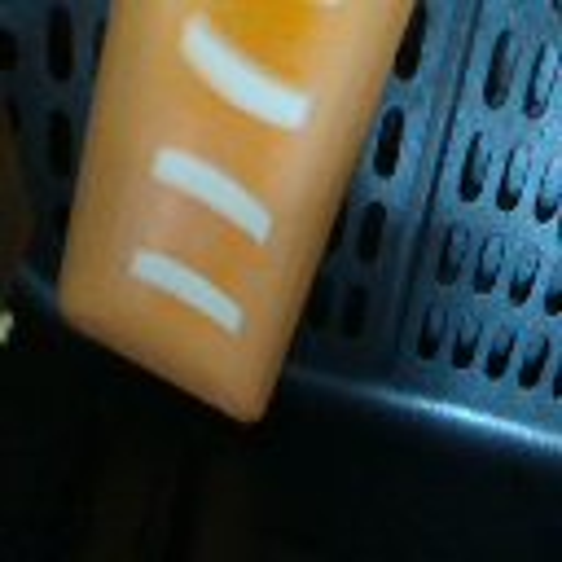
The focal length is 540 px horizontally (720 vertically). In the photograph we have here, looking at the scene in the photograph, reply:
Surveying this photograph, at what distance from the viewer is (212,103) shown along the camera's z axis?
0.12m

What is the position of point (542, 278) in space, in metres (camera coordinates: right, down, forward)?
(0.074, 0.000, 0.155)

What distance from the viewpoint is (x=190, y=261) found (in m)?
0.13

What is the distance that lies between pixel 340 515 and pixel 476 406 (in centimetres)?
5.2

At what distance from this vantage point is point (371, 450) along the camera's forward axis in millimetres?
160

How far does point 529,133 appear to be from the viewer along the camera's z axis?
0.14 meters

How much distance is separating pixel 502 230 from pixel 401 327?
3.4 cm

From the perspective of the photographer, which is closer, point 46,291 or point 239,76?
point 239,76

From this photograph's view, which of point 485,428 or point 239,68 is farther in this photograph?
point 485,428

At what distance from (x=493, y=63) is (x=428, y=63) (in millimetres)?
20

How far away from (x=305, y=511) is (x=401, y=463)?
33 millimetres

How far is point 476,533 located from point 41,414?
12.0cm

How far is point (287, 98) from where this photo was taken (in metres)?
0.12

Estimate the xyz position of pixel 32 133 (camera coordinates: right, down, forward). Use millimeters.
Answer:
(-68, -30, 149)

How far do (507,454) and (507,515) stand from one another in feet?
0.05

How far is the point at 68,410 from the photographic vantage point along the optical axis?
14.2 centimetres

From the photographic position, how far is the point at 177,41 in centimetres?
11.7

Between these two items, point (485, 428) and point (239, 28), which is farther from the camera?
point (485, 428)

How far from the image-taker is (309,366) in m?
0.17

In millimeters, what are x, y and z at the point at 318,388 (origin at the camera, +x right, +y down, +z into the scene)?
(11, 25, 166)

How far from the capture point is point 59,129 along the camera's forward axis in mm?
153
